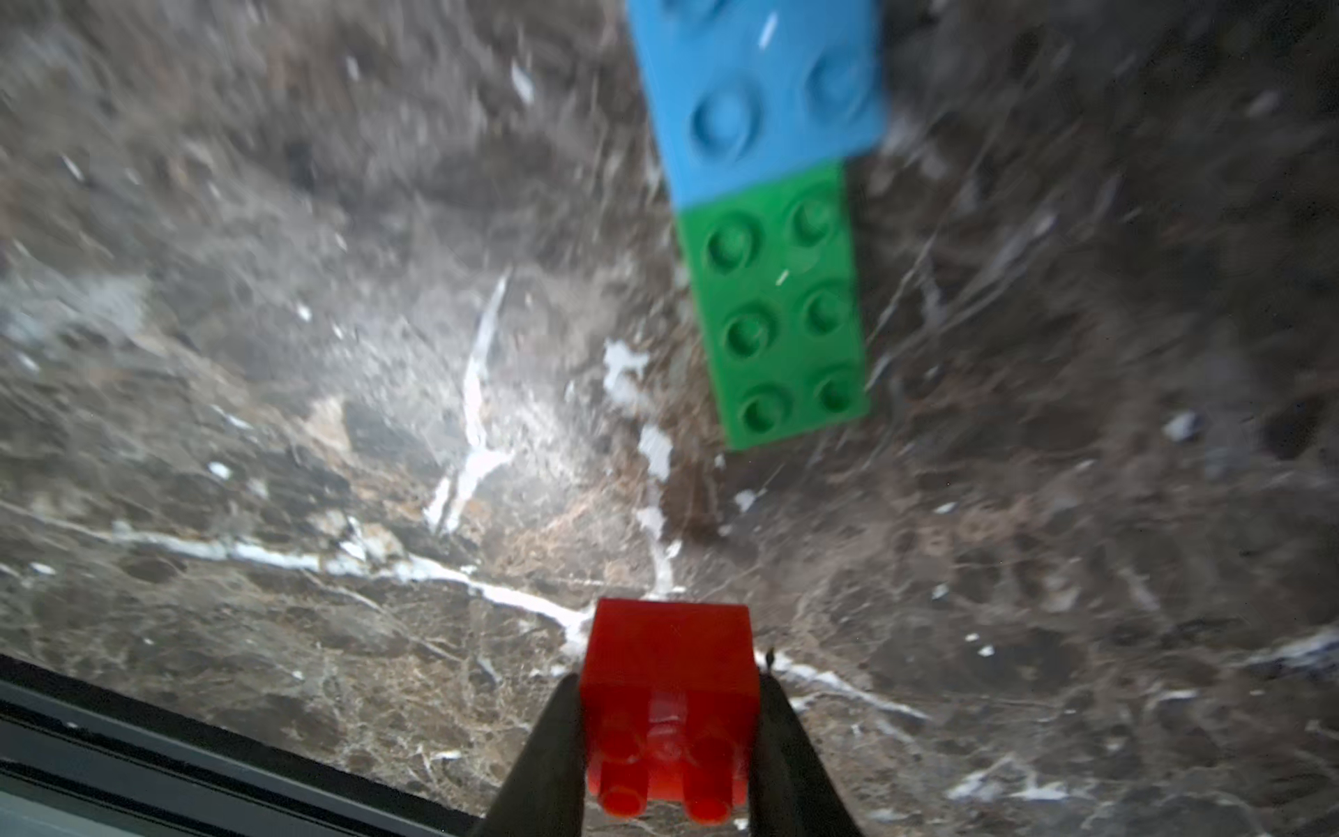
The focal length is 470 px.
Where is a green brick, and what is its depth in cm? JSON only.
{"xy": [764, 242], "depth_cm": 9.0}
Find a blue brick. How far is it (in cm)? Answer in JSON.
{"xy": [760, 74], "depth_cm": 6.5}
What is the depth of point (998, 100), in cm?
10.0
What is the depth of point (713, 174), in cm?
7.0
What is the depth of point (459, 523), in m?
0.136
